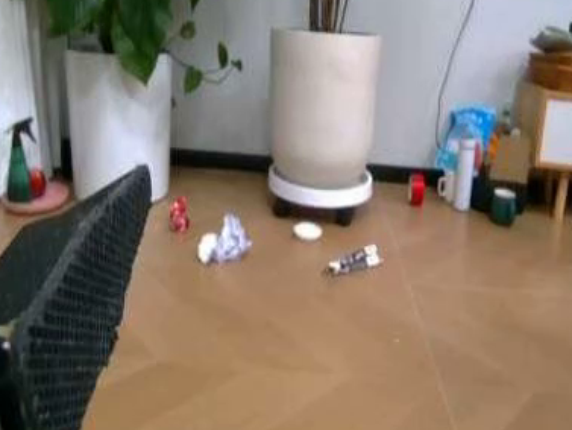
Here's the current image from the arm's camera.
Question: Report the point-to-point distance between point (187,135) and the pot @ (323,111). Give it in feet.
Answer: 2.7

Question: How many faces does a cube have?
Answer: Six

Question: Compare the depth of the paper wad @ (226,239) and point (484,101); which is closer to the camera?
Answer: paper wad @ (226,239)

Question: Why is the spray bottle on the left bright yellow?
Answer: It isn't yellow; it's dark green.

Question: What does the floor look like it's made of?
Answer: Wood, or something wood-look

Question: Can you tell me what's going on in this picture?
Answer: A few bits of litter lie on a brown floor in front of large potted plants, with bottles and cups off to the right and a dark gripper at the left edge.

